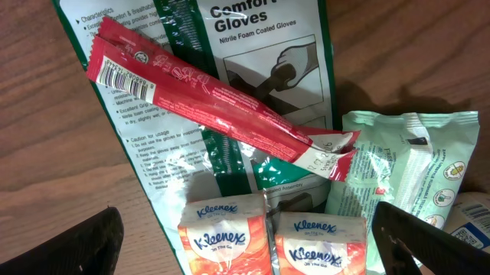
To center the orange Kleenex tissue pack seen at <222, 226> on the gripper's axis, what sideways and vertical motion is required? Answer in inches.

The in-plane displacement from the gripper axis to the orange Kleenex tissue pack seen at <222, 226> amounts to 0.5 in to the left and 1.4 in down.

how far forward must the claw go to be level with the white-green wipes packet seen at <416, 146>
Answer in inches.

Counting only the direction the gripper points, the white-green wipes packet seen at <416, 146> is ahead of the jaw tips by 2.1 in.

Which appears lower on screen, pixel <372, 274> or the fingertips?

Pixel <372, 274> is lower in the photo.

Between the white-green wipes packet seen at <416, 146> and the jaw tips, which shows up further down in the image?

In the image, the jaw tips appear further down.

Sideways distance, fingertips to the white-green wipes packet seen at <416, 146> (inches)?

The side offset from the fingertips to the white-green wipes packet seen at <416, 146> works out to 3.9 in to the right.

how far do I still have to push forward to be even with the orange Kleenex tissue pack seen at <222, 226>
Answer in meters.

In the pointing direction, the distance still to close between the jaws and the orange Kleenex tissue pack seen at <222, 226> is 0.036 m.

